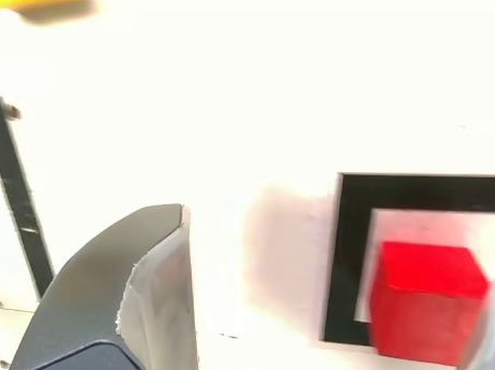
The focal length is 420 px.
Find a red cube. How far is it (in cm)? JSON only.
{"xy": [429, 290], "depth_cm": 17.3}
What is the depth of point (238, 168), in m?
0.207
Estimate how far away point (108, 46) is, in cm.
19.3
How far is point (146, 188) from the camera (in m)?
0.226
